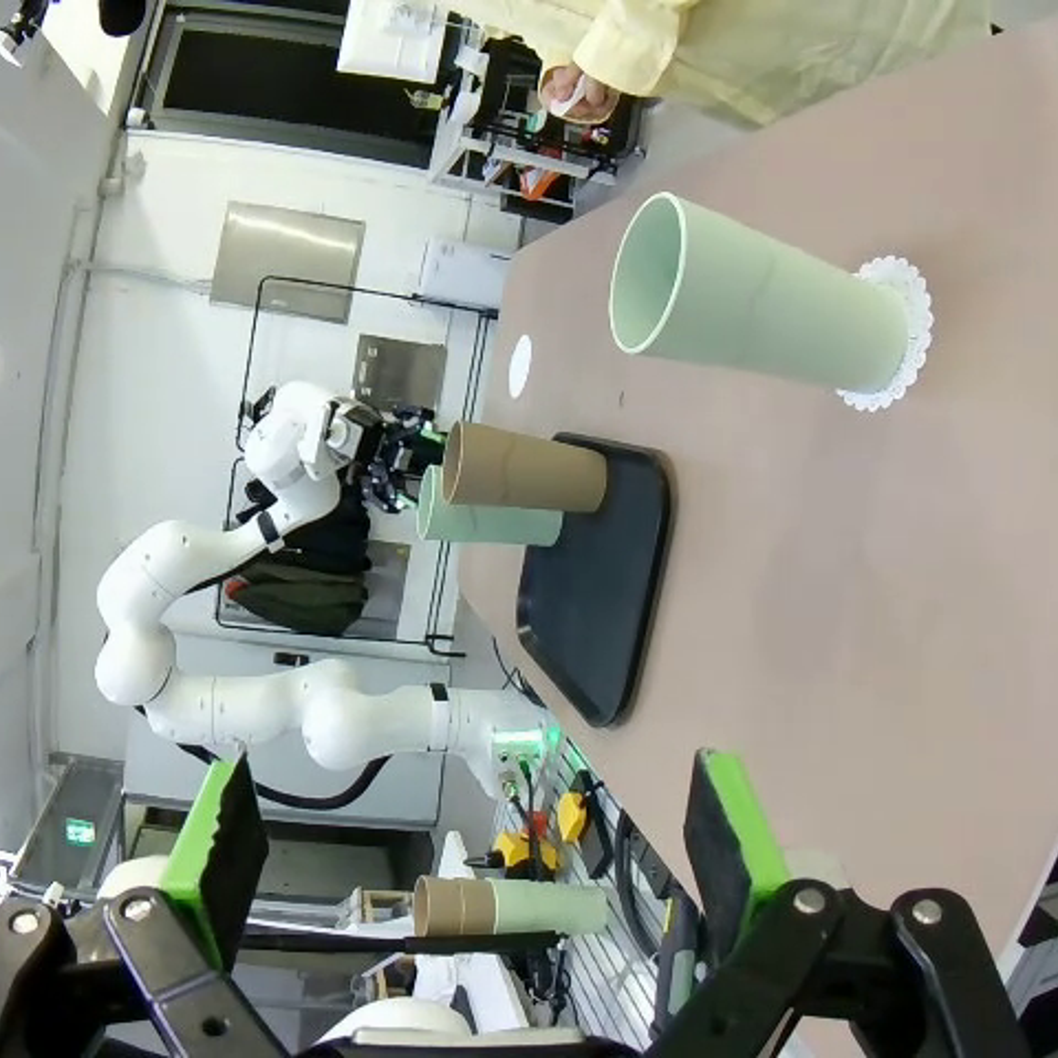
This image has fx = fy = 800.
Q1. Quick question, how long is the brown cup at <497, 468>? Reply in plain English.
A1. The span of the brown cup at <497, 468> along its longest direction is 163 millimetres.

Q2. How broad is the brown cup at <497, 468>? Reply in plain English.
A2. Width-wise, the brown cup at <497, 468> comes in at 68 millimetres.

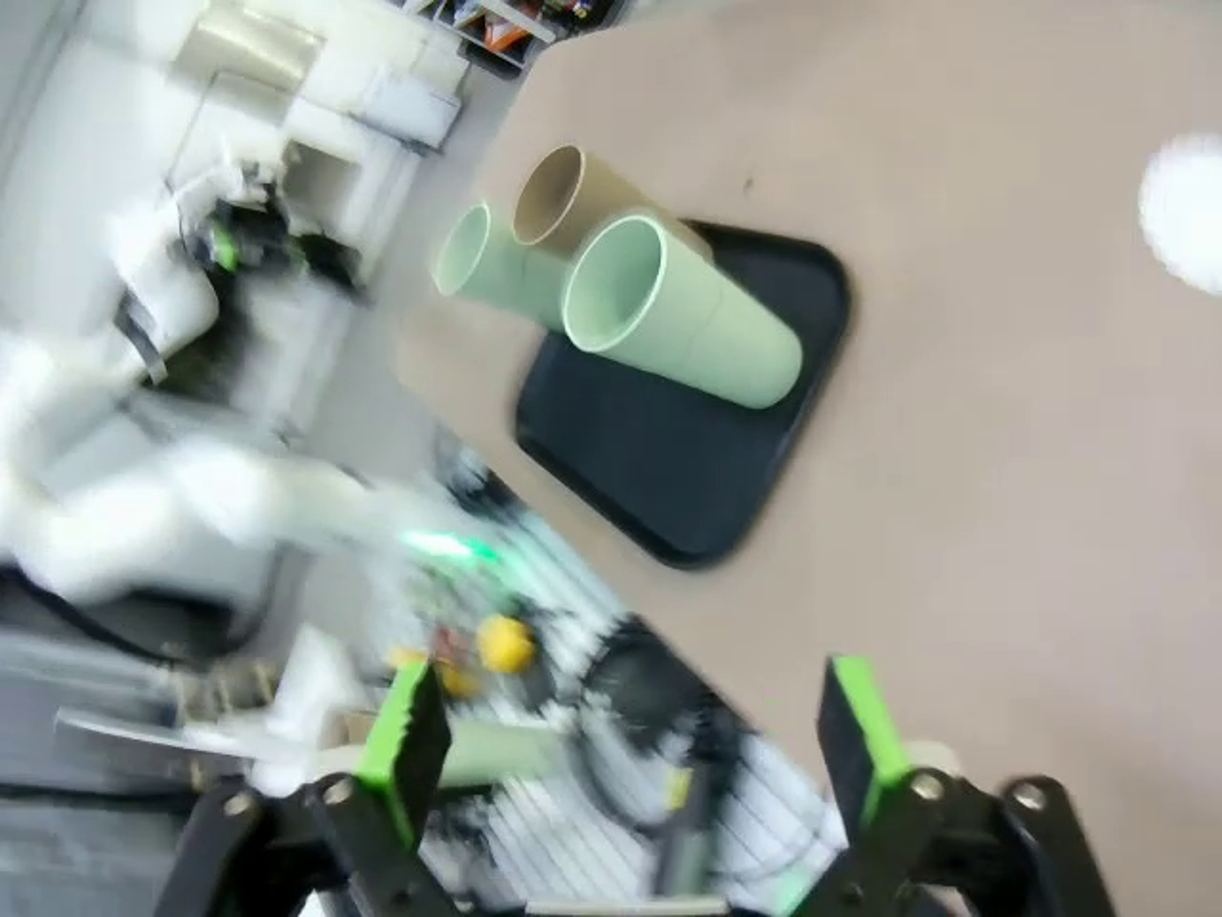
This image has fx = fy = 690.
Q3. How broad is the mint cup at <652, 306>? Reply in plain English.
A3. Width-wise, the mint cup at <652, 306> comes in at 76 millimetres.

